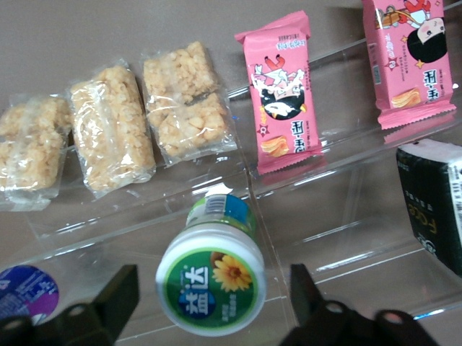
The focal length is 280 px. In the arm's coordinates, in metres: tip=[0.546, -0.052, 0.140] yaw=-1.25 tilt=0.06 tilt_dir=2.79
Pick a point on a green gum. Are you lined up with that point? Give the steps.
Green gum: pixel (211, 277)
Spot straight below the gripper: (216, 268)
Error right in the image ≈ 0.000 m
Error up in the image ≈ 0.009 m, after correcting for the viewing angle (in raw pixels, the point is below the landing spot)
Image right, in the arm's axes = (cos(yaw), sin(yaw)) = (cos(-1.25), sin(-1.25)) = (0.315, -0.949)
Image up, in the arm's axes = (-sin(yaw), cos(yaw)) = (0.949, 0.315)
Move = error right * image right + error up * image up = 0.000 * (0.315, -0.949) + 0.009 * (0.949, 0.315) = (0.009, 0.003) m
Goal = tip + move = (0.546, -0.052) + (0.009, 0.003) = (0.555, -0.049) m
Distance to move = sqrt(0.009^2 + 0.003^2) = 0.009 m
Lined up (within 0.02 m)? 0.009 < 0.02, so yes
